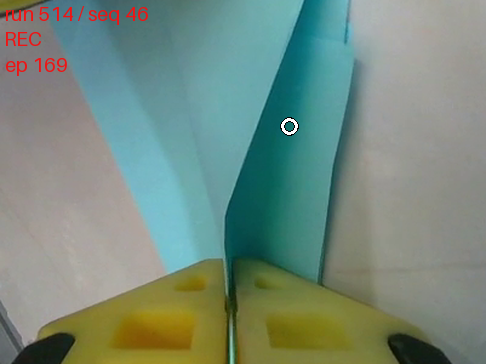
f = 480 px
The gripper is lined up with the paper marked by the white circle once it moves 0.01 m right and 0.03 m up.
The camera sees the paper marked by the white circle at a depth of 0.08 m.
